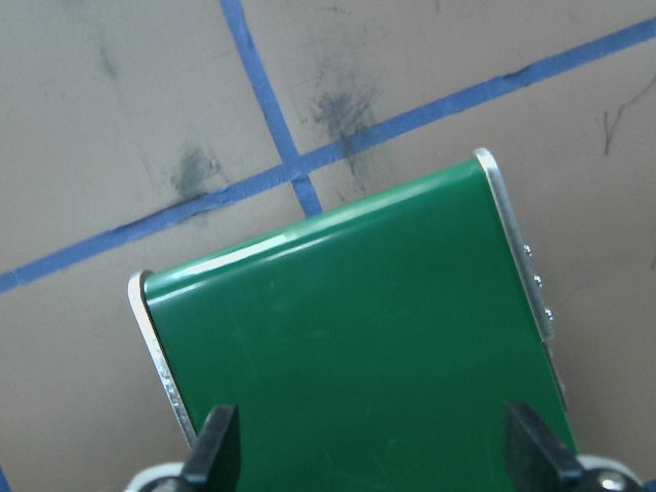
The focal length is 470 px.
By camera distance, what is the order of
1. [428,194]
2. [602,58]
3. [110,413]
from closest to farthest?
1. [428,194]
2. [602,58]
3. [110,413]

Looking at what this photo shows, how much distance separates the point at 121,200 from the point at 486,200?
7.82 inches

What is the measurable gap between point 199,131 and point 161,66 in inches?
1.63

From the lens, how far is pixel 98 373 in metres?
0.278

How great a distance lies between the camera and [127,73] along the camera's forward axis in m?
0.264

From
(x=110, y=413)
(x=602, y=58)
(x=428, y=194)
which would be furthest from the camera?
(x=110, y=413)

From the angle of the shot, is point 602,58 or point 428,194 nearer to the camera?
point 428,194

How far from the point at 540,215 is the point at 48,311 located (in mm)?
286

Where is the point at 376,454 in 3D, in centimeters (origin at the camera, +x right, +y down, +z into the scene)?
(1.8, 9.0, 20.1)

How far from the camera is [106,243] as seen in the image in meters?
0.272

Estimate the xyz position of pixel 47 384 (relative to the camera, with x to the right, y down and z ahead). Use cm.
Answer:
(-17.0, 8.4, 28.0)

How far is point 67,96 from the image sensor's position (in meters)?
0.266

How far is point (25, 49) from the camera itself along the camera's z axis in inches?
10.43

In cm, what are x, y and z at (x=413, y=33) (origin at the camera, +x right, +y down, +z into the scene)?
(4.3, -11.3, 25.5)

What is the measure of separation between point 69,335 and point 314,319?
6.64 inches

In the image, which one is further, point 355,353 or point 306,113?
point 306,113

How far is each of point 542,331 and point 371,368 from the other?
0.235 ft

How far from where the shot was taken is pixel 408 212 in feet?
0.635

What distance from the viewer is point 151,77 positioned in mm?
263

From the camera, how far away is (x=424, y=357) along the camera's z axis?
19.7 cm

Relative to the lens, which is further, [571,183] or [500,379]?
[571,183]

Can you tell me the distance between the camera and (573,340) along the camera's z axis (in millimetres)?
264

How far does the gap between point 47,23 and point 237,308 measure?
0.203 meters
